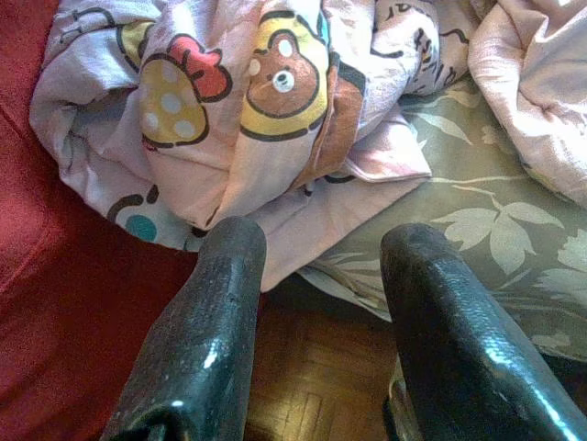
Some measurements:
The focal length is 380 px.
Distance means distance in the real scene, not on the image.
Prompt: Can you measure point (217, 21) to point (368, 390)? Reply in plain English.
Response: Measured point to point, point (217, 21) and point (368, 390) are 56.1 cm apart.

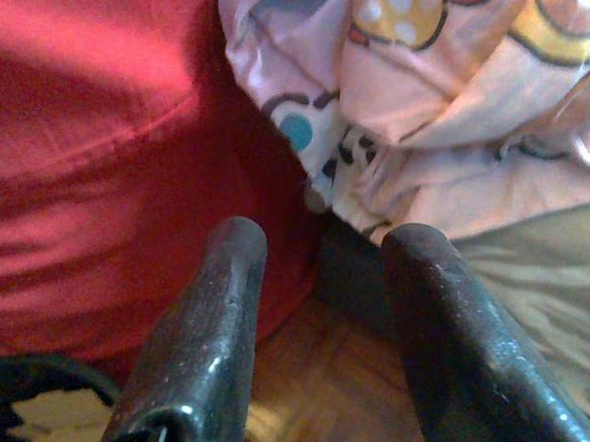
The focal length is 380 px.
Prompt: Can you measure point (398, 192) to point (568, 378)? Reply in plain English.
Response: Measured point to point, point (398, 192) and point (568, 378) are 23.6 cm apart.

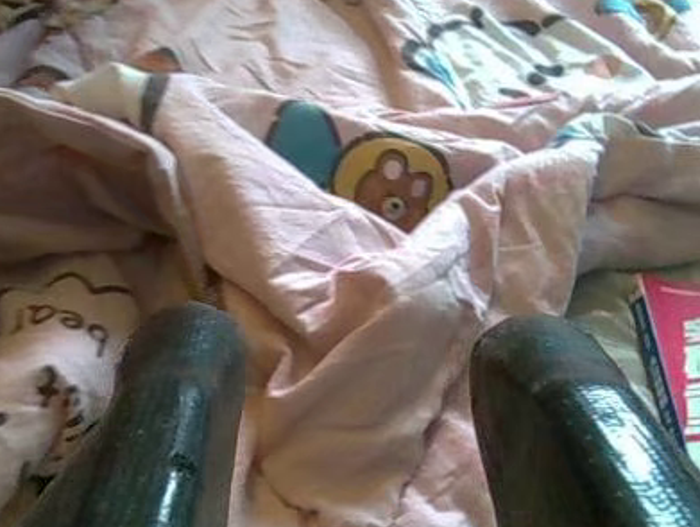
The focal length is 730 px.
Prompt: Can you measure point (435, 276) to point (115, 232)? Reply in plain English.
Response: Measured point to point, point (435, 276) and point (115, 232) are 13.4 cm apart.

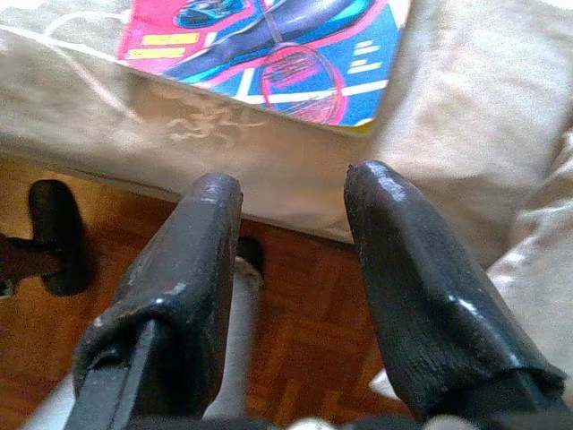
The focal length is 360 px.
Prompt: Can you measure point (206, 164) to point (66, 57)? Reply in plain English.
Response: Measured point to point, point (206, 164) and point (66, 57) are 9.8 cm apart.

